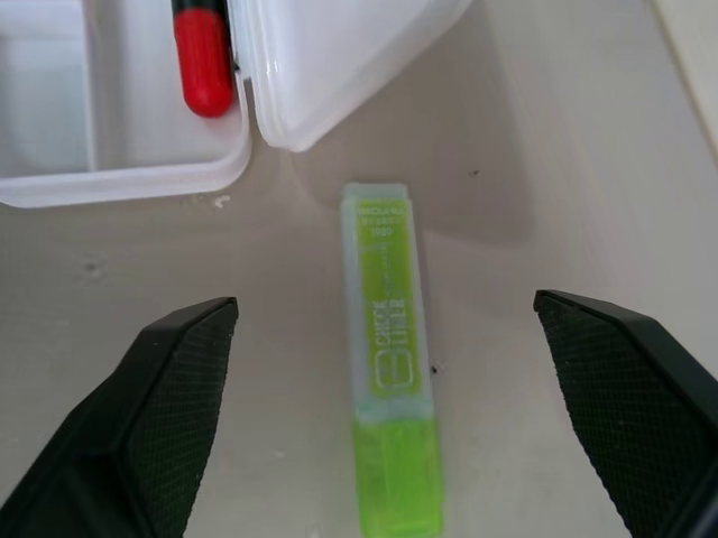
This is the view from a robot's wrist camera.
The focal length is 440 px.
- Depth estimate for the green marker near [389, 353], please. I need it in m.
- 0.149 m
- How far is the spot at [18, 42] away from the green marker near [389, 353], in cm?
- 17.0 cm
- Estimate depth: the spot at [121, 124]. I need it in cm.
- 15.2 cm
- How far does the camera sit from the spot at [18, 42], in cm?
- 15.5 cm
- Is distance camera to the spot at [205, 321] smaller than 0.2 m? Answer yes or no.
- yes
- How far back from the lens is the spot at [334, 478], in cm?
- 14.1 cm
